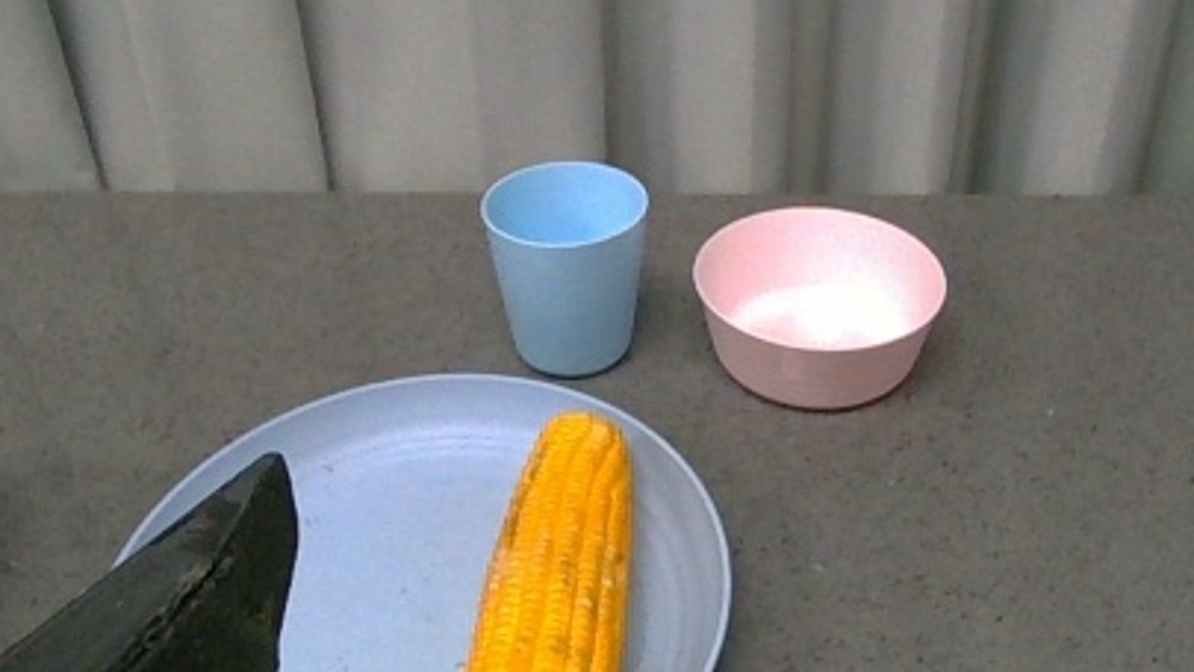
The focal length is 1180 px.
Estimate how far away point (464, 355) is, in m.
0.582
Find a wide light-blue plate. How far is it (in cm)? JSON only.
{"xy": [405, 470], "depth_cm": 50.0}
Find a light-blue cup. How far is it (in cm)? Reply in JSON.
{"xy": [561, 219], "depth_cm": 58.1}
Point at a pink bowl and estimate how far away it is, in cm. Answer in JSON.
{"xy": [824, 296], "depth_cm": 60.8}
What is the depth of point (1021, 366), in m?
0.571
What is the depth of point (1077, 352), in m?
0.580
